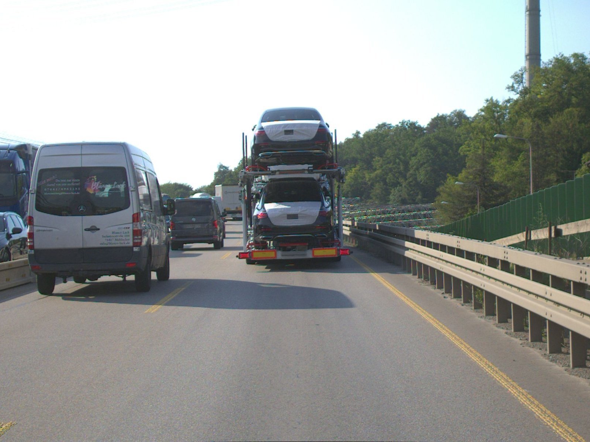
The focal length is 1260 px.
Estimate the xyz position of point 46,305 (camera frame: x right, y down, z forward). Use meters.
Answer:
(-3.81, 1.28, 19.40)

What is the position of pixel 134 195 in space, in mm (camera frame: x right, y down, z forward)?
(-2623, -411, 20733)

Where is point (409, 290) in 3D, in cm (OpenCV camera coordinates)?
(190, 114, 2087)

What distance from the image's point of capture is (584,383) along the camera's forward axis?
10.5 m

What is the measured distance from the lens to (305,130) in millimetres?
27967

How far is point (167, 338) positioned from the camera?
14271mm

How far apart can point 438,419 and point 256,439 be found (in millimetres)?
1451

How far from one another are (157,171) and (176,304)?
195 inches

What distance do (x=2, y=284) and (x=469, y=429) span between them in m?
15.5

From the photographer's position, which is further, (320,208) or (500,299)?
(320,208)

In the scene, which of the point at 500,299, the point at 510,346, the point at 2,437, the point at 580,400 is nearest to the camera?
the point at 2,437

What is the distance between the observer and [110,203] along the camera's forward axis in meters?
20.8

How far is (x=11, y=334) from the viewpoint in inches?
594

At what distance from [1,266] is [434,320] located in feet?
31.0

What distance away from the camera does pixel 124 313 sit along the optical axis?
697 inches

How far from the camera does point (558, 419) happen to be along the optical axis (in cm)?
885

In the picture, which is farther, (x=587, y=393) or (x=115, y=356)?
(x=115, y=356)

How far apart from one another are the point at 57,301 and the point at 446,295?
628 centimetres

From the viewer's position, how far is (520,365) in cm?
1155

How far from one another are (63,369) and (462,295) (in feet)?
29.8

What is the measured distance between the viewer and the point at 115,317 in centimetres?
1700

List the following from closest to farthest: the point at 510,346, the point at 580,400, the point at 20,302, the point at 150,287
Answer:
1. the point at 580,400
2. the point at 510,346
3. the point at 20,302
4. the point at 150,287
